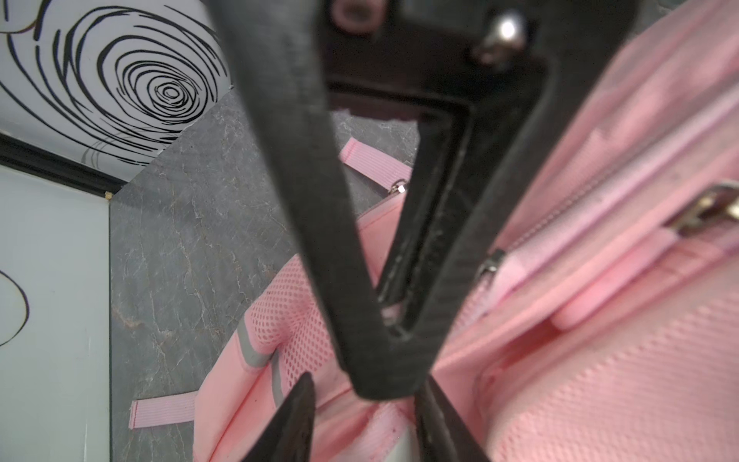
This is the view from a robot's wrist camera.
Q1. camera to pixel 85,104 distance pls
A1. Somewhere near 379 millimeters.

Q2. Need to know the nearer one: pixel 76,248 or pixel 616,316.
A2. Pixel 616,316 is closer.

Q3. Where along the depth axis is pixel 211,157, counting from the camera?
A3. About 358 millimeters.

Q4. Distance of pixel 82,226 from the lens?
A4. It's roughly 420 millimeters from the lens.

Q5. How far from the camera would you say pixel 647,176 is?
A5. Its depth is about 76 millimeters.

